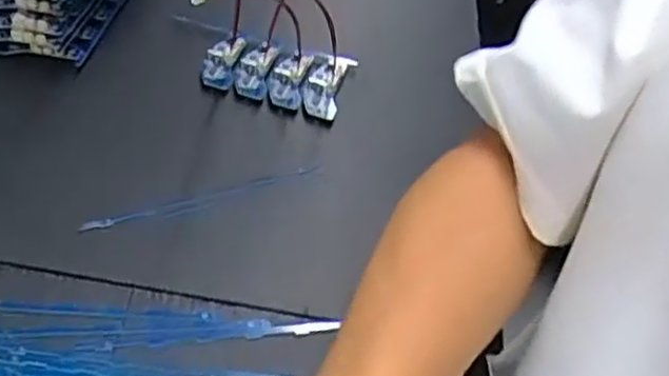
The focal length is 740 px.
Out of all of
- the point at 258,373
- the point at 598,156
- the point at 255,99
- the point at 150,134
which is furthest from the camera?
the point at 150,134

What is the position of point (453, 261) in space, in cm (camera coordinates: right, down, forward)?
(5.1, 3.2, 32.7)

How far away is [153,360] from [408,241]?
14.7 cm

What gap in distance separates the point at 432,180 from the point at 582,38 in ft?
0.304

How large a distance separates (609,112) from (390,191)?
1.333 ft

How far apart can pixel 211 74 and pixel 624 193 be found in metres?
0.311

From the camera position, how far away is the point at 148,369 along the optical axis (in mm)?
371

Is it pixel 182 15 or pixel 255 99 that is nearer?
pixel 255 99

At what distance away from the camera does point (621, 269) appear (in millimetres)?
322

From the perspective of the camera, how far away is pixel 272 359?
0.386m

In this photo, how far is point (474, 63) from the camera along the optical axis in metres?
0.367

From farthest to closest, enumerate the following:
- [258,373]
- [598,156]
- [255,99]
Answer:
[255,99], [258,373], [598,156]

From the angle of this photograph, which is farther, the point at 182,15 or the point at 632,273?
the point at 182,15

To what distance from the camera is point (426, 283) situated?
0.320m

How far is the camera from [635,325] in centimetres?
32.4

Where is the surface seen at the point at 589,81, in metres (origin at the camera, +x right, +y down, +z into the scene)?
(0.102, -0.043, 0.310)

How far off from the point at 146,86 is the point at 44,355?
0.248 meters

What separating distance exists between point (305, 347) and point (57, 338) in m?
0.130

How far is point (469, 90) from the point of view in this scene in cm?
36.9

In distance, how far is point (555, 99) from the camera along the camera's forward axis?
31.8 centimetres

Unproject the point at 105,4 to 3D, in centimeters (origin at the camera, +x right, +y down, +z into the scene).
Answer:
(-17.8, -14.3, 55.6)

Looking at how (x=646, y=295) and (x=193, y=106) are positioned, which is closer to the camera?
(x=646, y=295)

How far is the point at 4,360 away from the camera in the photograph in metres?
0.361
